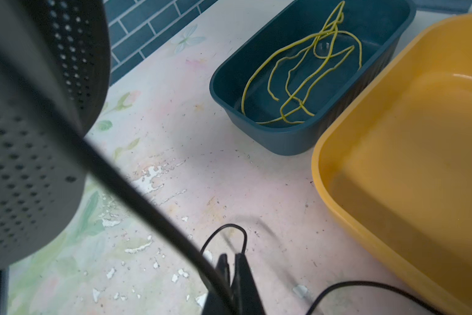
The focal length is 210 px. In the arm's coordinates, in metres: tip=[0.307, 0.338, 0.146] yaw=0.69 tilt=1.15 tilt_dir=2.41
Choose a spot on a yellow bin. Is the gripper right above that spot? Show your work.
Yellow bin: pixel (416, 161)
Going straight down, the gripper lands at: (227, 264)
Gap right in the image ≈ 0.158 m
Gap up in the image ≈ 0.096 m
Image right, in the arm's axes = (cos(yaw), sin(yaw)) = (cos(0.69), sin(0.69)) = (0.771, 0.637)
Image up, in the arm's axes = (-sin(yaw), cos(yaw)) = (-0.637, 0.771)
Move = gap right · image right + gap up · image up = 0.158 · (0.771, 0.637) + 0.096 · (-0.637, 0.771) = (0.061, 0.175) m
New position = tip + move = (0.307, 0.338) + (0.061, 0.175) = (0.368, 0.513) m
Distance to move = √(0.061² + 0.175²) = 0.185 m
Lined up (within 0.02 m)? 0.185 ≥ 0.02, so no
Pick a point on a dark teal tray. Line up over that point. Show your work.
Dark teal tray: pixel (379, 12)
Going straight down, the gripper lands at: (227, 264)
Gap right in the image ≈ 0.190 m
Gap up in the image ≈ 0.282 m
Image right, in the arm's axes = (cos(yaw), sin(yaw)) = (cos(0.69), sin(0.69)) = (0.771, 0.637)
Image up, in the arm's axes = (-sin(yaw), cos(yaw)) = (-0.637, 0.771)
Move = gap right · image right + gap up · image up = 0.190 · (0.771, 0.637) + 0.282 · (-0.637, 0.771) = (-0.033, 0.338) m
New position = tip + move = (0.307, 0.338) + (-0.033, 0.338) = (0.274, 0.676) m
Distance to move = √((-0.033)² + 0.338²) = 0.340 m
Lined up before moving (within 0.02 m)? 0.340 ≥ 0.02, so no
